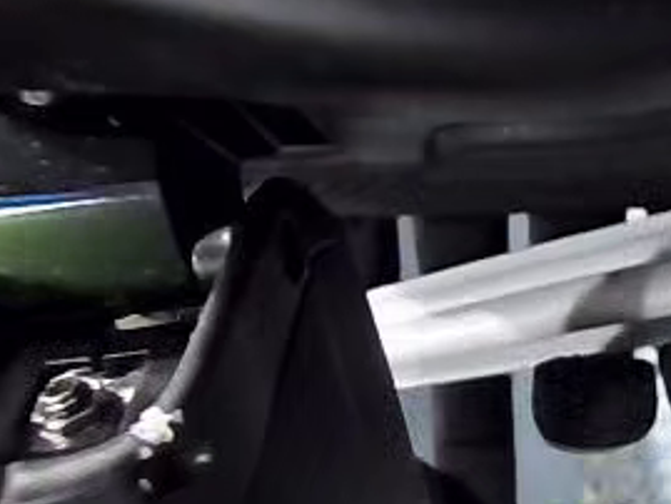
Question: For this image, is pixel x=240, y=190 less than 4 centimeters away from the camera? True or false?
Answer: false

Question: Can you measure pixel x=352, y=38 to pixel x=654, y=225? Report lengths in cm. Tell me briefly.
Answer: Estimated: 6 centimeters.

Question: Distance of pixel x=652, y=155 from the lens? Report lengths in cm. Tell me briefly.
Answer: 7 centimeters or so.

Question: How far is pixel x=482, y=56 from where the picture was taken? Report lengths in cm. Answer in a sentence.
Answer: It's roughly 5 centimeters from the lens.

